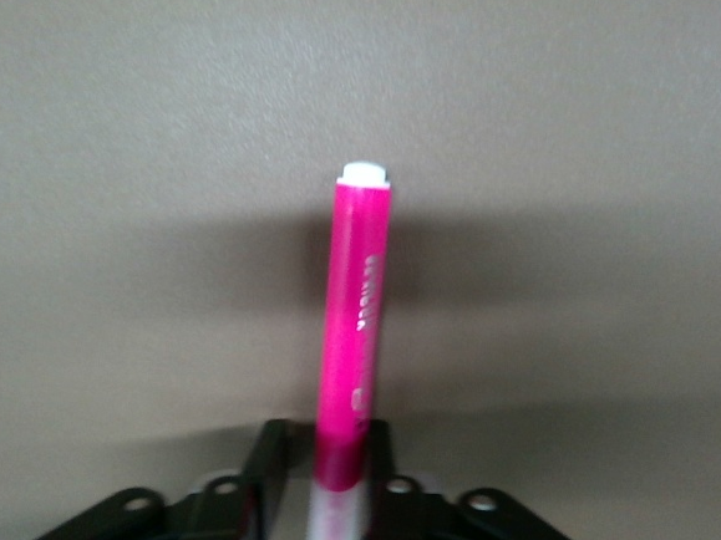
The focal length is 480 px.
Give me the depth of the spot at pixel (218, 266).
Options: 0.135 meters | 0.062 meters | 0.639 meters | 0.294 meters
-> 0.135 meters
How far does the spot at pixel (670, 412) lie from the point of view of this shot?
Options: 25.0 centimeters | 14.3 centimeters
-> 14.3 centimeters
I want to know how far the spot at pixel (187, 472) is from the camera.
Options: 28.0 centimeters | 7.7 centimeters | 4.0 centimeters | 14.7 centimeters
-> 14.7 centimeters
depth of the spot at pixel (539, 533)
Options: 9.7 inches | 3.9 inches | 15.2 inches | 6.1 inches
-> 3.9 inches
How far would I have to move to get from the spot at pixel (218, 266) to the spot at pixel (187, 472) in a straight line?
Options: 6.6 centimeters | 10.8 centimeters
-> 6.6 centimeters
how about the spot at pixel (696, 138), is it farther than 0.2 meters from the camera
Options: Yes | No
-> No
